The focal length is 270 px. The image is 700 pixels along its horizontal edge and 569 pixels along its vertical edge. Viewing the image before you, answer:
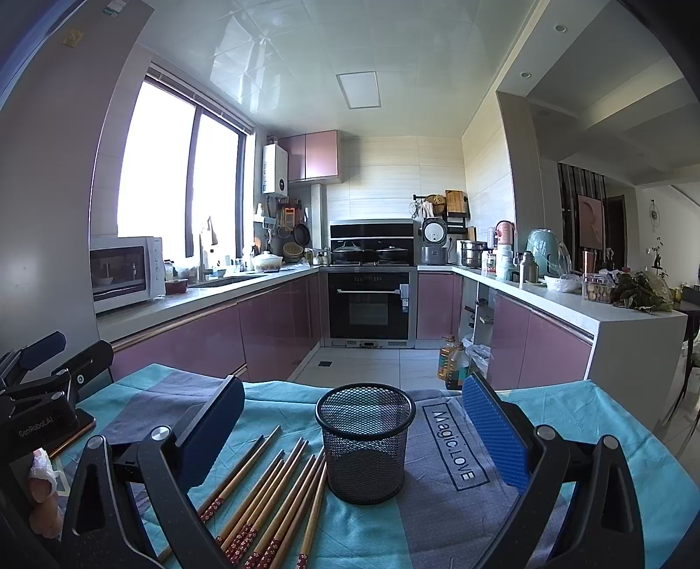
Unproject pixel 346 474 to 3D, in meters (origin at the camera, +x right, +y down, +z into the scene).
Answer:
(-0.005, 0.147, 0.197)

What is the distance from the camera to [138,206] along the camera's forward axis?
42.63 inches

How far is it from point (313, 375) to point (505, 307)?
1425 mm

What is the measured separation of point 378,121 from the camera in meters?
2.183

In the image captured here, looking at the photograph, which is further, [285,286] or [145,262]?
[285,286]

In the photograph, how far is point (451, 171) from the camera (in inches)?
99.48

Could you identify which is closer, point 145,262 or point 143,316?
point 143,316

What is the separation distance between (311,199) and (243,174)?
842 mm

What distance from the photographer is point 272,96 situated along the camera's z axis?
5.302ft

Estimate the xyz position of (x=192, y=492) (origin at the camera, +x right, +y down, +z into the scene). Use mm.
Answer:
(-161, 191, 184)

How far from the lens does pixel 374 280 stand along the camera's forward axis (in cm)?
236.6

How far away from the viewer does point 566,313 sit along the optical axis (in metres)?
0.587

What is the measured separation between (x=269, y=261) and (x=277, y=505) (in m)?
1.981

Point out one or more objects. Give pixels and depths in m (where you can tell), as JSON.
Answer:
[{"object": "black mesh cup", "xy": [365, 442]}, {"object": "oven", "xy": [370, 302], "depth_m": 2.411}]

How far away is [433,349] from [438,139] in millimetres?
2242

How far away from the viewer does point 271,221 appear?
2.404 meters

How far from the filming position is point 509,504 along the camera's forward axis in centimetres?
16.4

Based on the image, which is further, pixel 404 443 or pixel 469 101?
pixel 469 101
